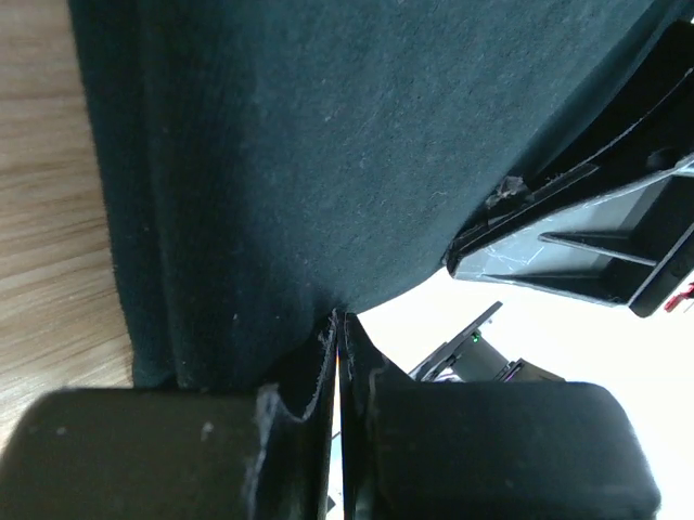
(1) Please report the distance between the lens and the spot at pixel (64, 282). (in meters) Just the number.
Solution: 0.06
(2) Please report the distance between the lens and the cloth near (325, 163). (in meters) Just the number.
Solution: 0.09
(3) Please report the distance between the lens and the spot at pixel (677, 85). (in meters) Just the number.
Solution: 0.15
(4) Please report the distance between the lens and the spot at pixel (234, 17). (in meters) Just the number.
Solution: 0.05
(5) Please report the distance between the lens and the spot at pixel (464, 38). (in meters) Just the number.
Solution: 0.09
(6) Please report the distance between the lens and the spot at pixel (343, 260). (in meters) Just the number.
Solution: 0.12
